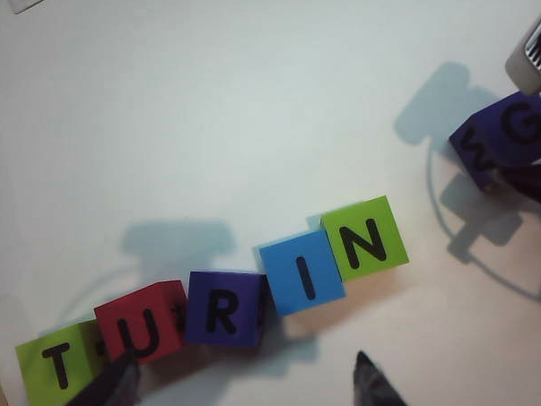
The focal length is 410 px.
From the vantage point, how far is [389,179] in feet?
1.118

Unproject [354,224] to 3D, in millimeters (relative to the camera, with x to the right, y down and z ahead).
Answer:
(60, 15, 288)

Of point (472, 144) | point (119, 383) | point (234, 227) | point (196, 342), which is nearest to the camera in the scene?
point (119, 383)

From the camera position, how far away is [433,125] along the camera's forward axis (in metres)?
0.344

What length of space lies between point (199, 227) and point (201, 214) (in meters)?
0.011

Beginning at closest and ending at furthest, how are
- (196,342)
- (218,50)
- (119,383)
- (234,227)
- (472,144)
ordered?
(119,383) → (196,342) → (472,144) → (234,227) → (218,50)

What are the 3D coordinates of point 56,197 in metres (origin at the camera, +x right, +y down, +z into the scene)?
(-0.192, -0.005, 0.373)

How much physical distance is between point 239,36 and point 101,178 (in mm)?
180

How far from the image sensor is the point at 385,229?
285 mm

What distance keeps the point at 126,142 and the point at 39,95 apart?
10.0 cm

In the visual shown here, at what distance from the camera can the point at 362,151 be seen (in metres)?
0.348

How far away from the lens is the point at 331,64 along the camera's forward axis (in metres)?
0.363

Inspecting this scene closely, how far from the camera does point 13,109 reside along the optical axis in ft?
1.287

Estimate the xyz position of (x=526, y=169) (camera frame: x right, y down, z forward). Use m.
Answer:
(0.166, -0.022, 0.260)

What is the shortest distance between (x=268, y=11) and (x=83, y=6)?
7.11 inches

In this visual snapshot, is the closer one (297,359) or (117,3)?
(297,359)

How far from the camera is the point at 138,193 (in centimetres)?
36.5

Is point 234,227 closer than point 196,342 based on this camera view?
No

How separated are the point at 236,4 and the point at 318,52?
92 millimetres

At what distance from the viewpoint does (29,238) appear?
37.0 centimetres

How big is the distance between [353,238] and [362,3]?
0.736ft

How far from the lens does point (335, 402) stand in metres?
0.318

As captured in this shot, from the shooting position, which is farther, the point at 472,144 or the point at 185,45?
the point at 185,45
